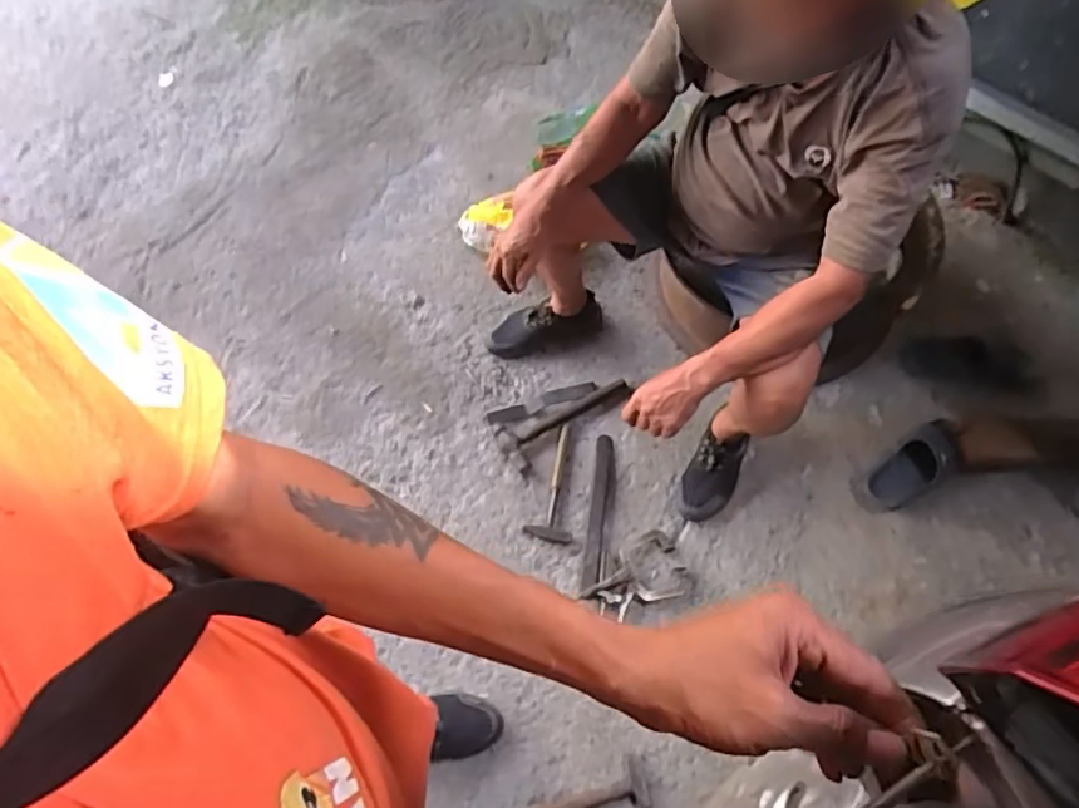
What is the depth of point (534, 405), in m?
1.581
